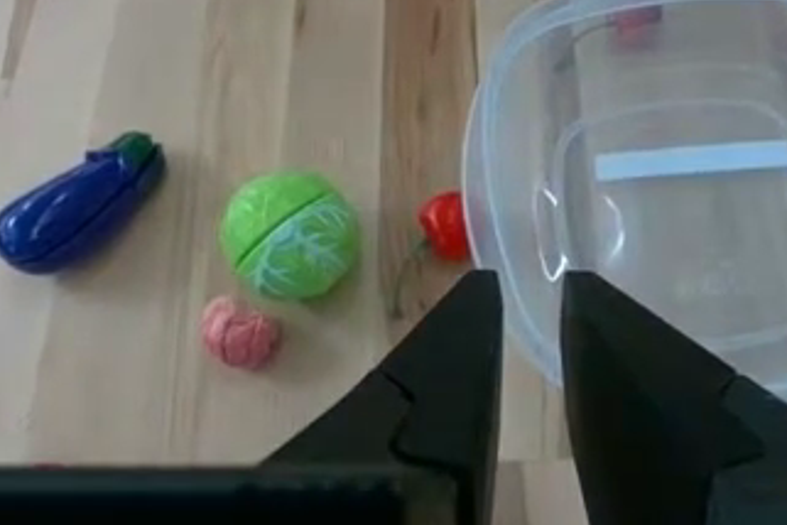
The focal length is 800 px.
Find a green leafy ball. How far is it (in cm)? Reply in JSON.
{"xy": [288, 224], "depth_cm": 29.2}
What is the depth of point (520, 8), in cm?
36.9
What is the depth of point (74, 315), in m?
0.32
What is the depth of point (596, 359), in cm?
8.7
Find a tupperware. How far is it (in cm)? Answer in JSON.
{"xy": [719, 158], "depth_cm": 32.9}
